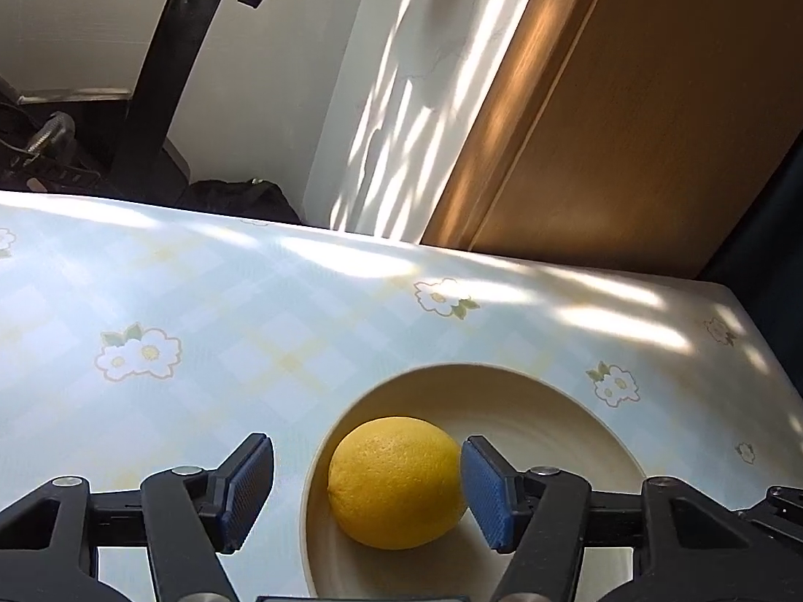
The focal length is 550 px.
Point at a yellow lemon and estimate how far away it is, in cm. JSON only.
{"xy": [396, 493], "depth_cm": 20.1}
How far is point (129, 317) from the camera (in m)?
0.28
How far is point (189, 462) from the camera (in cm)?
23.6
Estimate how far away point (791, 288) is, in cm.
48.7
